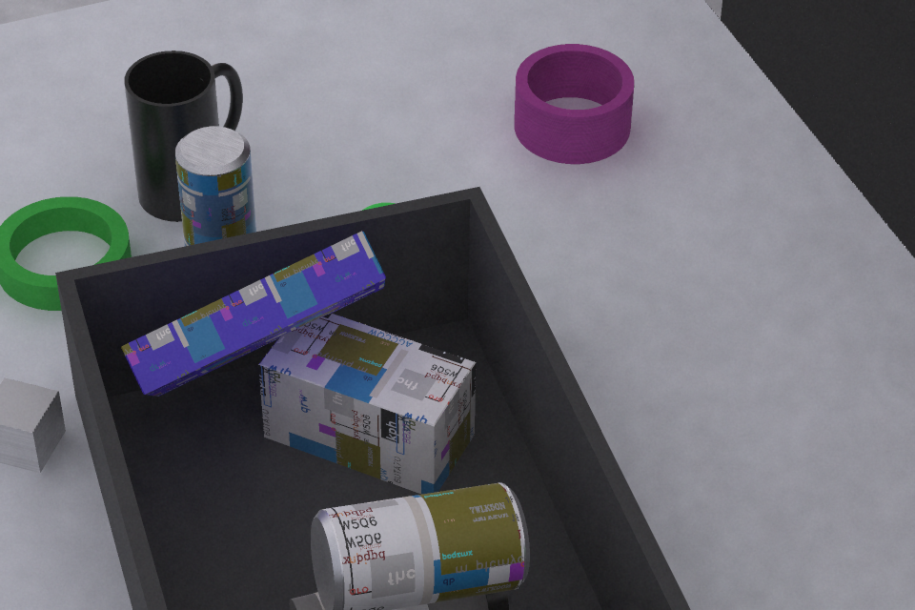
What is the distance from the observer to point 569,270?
1653 millimetres

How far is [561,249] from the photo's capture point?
5.477 ft

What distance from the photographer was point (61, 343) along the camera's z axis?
1.59 metres

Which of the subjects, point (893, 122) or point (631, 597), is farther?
point (893, 122)

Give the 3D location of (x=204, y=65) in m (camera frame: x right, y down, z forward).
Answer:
(-0.191, -0.181, 1.648)

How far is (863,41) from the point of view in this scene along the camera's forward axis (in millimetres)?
1940

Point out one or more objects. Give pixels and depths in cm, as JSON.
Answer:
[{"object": "block", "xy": [29, 424], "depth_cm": 147.7}]

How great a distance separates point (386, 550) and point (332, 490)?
20.0cm

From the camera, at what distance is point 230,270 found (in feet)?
4.93

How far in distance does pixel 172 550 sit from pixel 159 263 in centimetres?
19.3

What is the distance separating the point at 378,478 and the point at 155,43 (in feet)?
1.74

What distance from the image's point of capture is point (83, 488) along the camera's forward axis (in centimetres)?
149.1

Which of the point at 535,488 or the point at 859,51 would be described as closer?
the point at 535,488

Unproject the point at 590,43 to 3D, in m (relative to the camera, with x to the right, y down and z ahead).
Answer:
(0.113, -0.222, 1.856)

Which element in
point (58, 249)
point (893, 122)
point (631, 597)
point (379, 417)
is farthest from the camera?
point (893, 122)

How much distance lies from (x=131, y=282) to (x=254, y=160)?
28.4 centimetres

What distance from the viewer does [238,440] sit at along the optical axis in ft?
4.99

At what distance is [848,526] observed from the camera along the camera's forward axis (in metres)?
1.47
